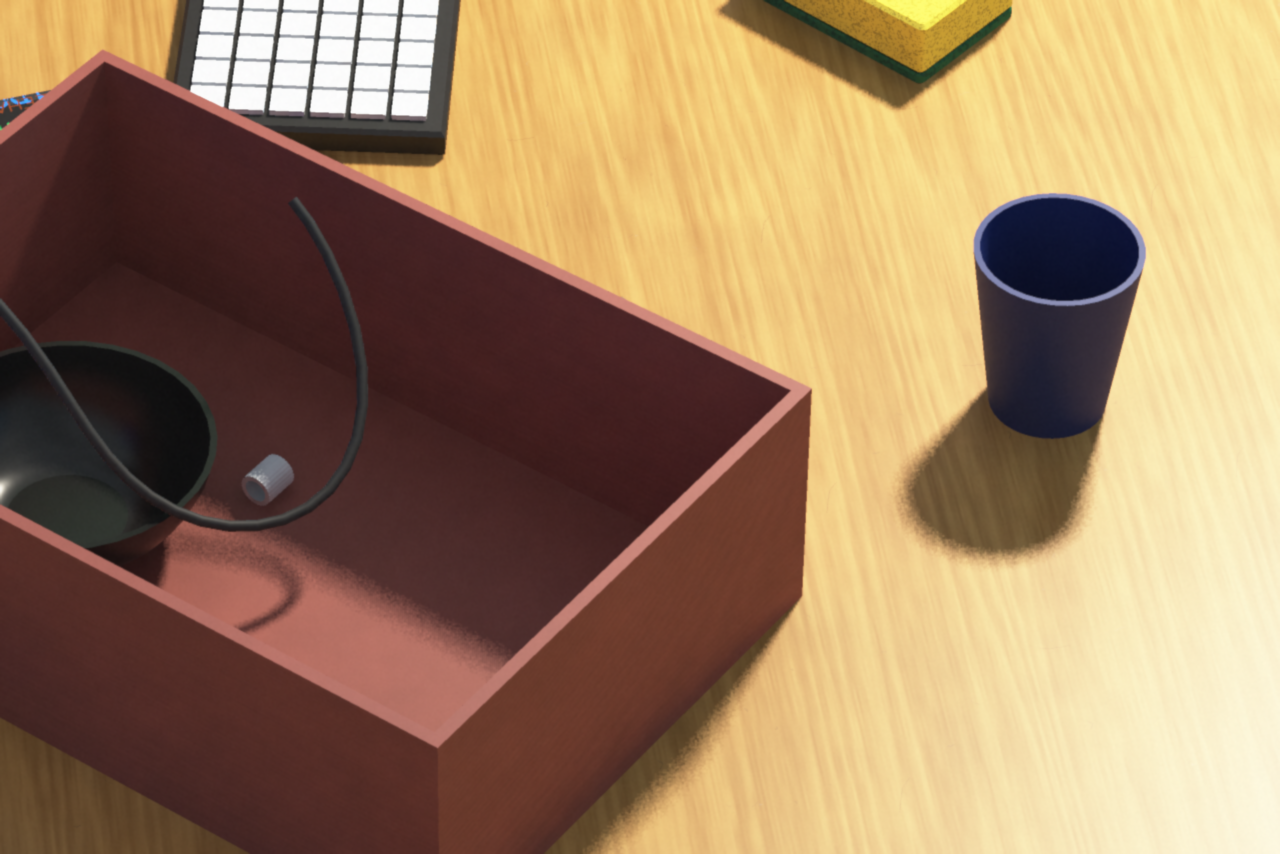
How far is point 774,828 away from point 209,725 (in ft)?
0.785

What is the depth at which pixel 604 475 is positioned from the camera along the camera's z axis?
255.9cm

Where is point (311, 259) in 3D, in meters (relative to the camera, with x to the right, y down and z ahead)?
(-0.145, -0.074, 2.597)

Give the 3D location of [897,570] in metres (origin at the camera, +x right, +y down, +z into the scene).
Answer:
(0.111, 0.062, 2.547)

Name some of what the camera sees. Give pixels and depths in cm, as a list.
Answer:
- bowl (130, 425): 257.6 cm
- cap (267, 480): 255.8 cm

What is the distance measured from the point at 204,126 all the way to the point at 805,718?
0.381 metres

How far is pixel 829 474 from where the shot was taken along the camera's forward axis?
2591mm

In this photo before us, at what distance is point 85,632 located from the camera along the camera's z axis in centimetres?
239.7

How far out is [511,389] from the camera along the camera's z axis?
2564 millimetres

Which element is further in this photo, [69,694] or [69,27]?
[69,27]

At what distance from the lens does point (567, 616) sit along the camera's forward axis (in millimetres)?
2350

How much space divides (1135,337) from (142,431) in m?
0.452

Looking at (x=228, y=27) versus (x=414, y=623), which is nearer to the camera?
(x=414, y=623)

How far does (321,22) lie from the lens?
2.799 metres

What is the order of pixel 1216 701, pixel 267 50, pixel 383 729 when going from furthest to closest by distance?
pixel 267 50
pixel 1216 701
pixel 383 729

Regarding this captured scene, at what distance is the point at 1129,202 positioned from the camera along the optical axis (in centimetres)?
273.2

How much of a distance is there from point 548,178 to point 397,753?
0.493 metres

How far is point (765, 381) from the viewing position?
8.067ft
